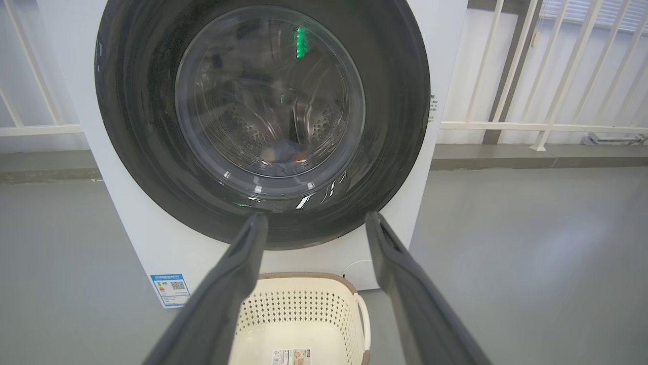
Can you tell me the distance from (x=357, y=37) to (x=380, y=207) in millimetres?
270

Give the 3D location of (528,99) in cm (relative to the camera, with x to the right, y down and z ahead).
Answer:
(101.1, -38.2, 117.5)

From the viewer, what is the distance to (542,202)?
3.194 feet

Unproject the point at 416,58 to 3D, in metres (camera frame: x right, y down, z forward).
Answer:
(0.128, -0.161, 0.334)

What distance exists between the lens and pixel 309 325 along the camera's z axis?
541 millimetres

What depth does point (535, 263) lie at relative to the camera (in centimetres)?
69.2

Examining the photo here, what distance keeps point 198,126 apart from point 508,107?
1411 millimetres

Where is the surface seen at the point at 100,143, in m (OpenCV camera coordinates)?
(-0.343, -0.052, 0.371)

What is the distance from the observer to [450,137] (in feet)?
4.267

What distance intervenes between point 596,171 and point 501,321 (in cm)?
131.0

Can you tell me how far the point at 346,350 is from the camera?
485mm

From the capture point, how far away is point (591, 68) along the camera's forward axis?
44.24 inches

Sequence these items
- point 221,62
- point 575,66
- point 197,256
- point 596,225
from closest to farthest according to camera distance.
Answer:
point 221,62, point 197,256, point 596,225, point 575,66

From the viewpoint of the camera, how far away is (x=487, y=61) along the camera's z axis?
43.60 inches

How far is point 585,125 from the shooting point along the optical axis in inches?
48.02

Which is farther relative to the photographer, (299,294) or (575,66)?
(575,66)

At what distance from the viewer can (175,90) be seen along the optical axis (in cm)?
35.0

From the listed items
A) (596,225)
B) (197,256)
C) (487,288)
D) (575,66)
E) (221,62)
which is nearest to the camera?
(221,62)

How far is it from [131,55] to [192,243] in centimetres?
33.5

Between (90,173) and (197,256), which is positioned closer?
(197,256)

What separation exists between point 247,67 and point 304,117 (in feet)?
0.364

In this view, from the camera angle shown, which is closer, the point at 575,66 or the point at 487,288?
the point at 487,288

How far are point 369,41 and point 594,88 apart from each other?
1.577 meters
